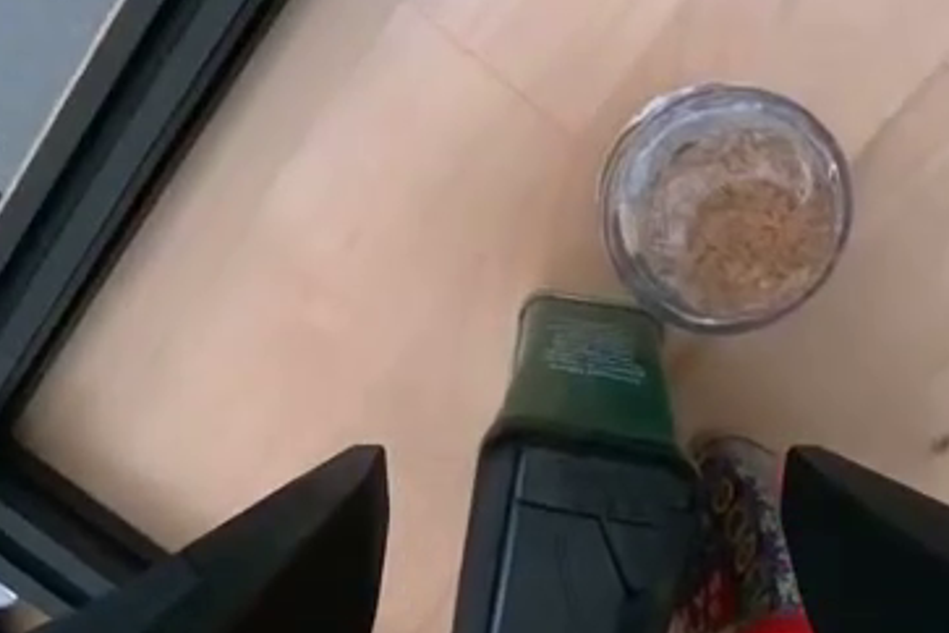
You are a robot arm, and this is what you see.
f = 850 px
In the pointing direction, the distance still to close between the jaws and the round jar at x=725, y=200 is 0.028 m.
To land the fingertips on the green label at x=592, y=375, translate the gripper 0.003 m to the right, 0.003 m up and 0.033 m forward.
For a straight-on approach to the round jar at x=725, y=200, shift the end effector 0.021 m to the right and 0.033 m up.
